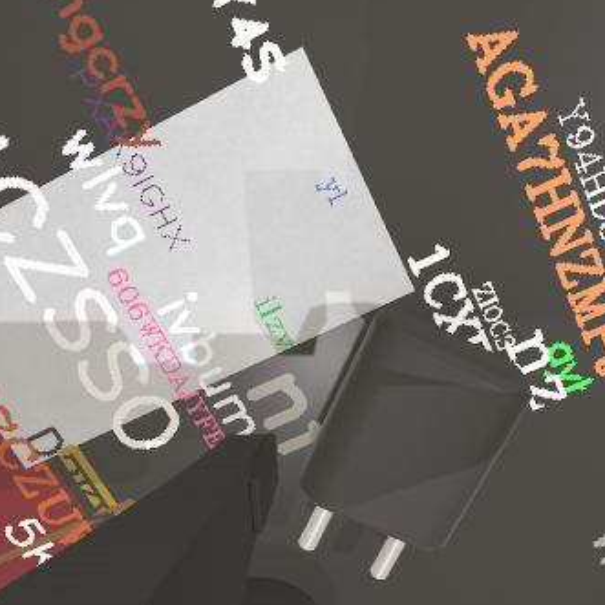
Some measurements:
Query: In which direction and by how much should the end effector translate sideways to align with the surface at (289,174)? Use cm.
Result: Left by 3.3 cm.
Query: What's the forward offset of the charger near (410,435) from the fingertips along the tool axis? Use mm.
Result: 16 mm.
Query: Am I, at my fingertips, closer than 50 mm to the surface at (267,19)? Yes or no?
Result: No.
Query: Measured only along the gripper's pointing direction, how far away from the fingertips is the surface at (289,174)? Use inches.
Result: 1.5 in.
